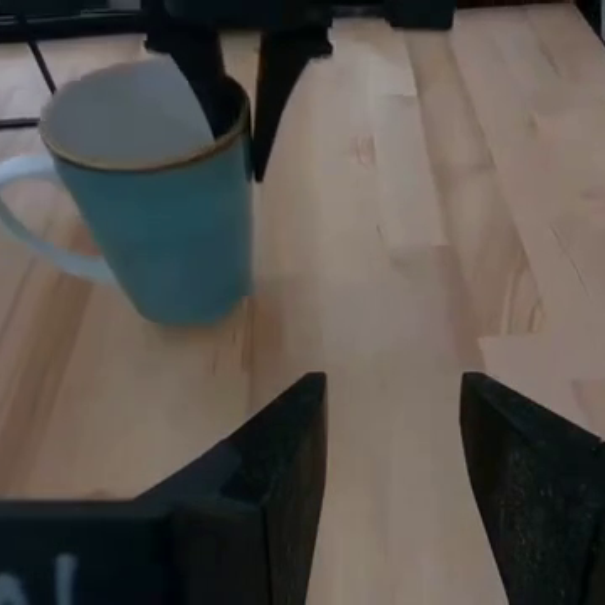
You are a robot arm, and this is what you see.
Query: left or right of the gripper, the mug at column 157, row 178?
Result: Left!
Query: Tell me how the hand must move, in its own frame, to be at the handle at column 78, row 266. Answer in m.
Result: Move 0.188 m left, 0.038 m down and 0.239 m forward.
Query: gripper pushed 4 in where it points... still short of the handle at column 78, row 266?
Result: yep
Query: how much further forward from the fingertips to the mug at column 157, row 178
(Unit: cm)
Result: Roughly 13.8 cm ahead of the tips.
